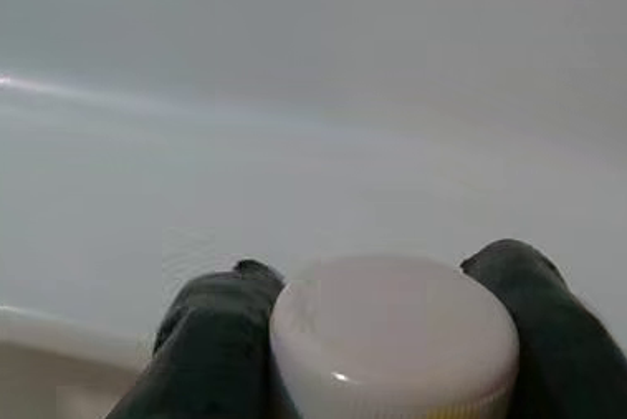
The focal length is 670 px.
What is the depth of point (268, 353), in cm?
7.4
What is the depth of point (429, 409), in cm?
6.5
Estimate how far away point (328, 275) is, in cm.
8.3
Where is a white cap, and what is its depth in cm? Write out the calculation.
Pixel: (396, 351)
Edge pixels: (275, 390), (510, 390)
Span in pixels = 510 − 275 = 235 px
Actual span ≈ 2.5 cm
Depth = focal length × actual span ÷ span in pixels = 670 × 2.5 ÷ 235 = 7.1 cm
